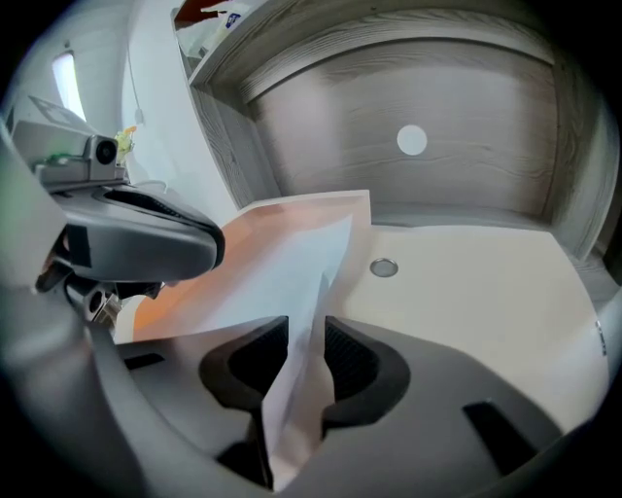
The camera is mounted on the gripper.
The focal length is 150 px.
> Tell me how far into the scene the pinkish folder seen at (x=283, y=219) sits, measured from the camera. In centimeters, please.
24.7 cm
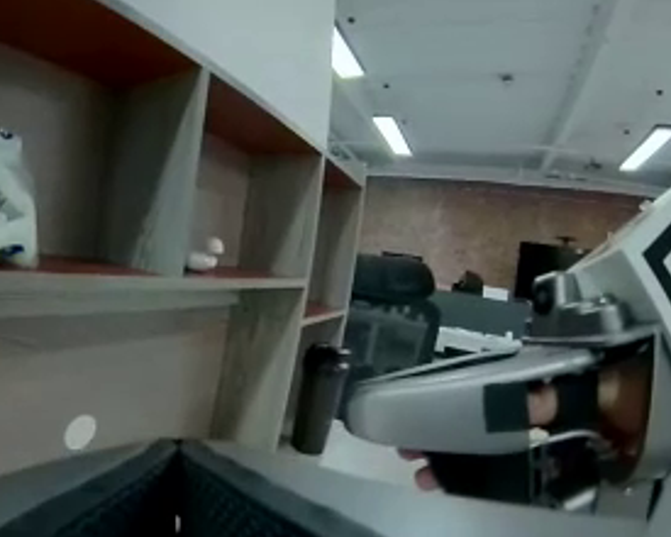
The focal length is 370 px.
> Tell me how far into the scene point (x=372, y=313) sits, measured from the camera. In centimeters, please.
140.6 cm
